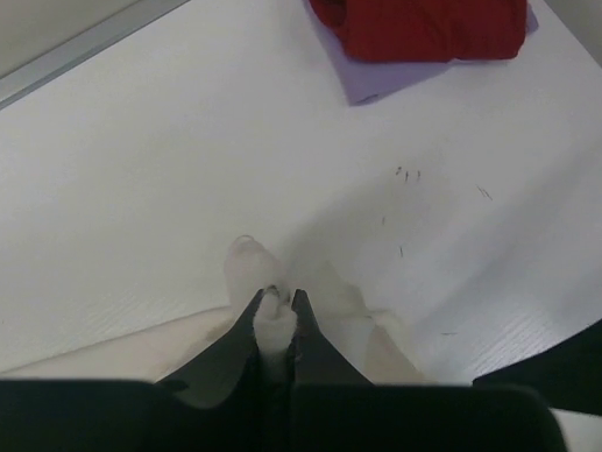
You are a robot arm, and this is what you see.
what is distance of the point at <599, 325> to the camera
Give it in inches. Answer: Its depth is about 8.3 in.
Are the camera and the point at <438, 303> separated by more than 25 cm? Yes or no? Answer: yes
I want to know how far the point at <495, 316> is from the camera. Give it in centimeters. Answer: Approximately 47.1 cm.
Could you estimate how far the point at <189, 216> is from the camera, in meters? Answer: The point at <189, 216> sits about 0.452 m away.
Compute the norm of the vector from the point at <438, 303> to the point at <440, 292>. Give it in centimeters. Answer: Best guess: 1.1 cm.
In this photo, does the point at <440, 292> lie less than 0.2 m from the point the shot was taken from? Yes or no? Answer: no
